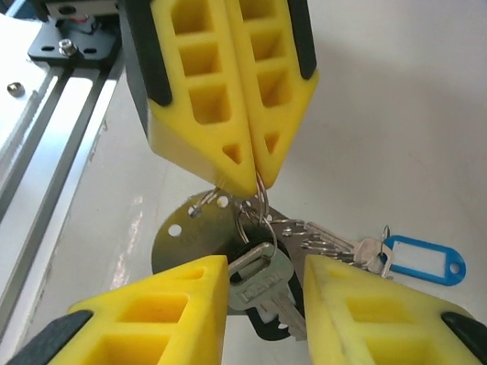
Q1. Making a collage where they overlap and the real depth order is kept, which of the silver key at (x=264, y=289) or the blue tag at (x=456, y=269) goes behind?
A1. the blue tag

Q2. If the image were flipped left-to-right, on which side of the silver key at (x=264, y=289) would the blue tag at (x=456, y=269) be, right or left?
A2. left

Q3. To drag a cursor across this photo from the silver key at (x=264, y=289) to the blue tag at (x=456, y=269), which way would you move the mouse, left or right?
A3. right

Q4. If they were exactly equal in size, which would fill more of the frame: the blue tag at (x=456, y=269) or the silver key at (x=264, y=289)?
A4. the silver key

